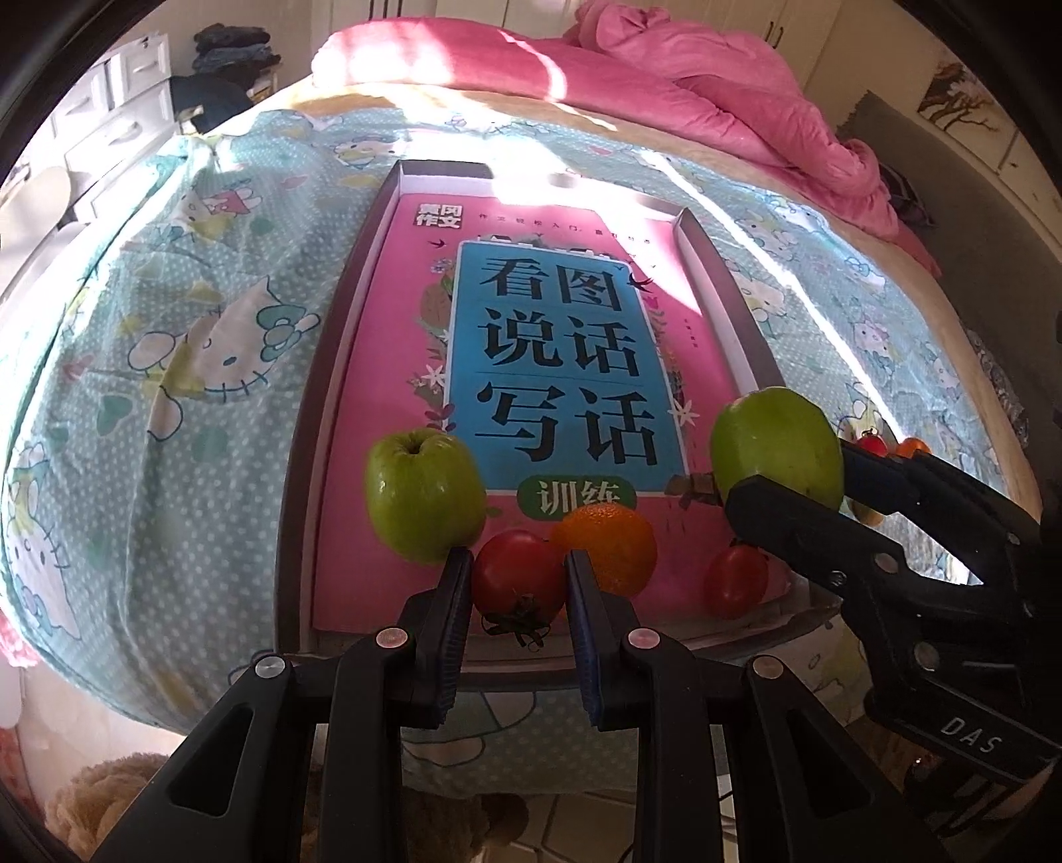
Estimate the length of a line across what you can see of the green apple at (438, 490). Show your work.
Real size ≈ 3.5 cm
Opposite edges: (369, 514), (480, 477)
Size in pixels = √((480 − 369)² + (514 − 477)²) = 117 px
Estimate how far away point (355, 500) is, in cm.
14.9
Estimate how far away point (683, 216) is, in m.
0.26
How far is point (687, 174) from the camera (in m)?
0.40
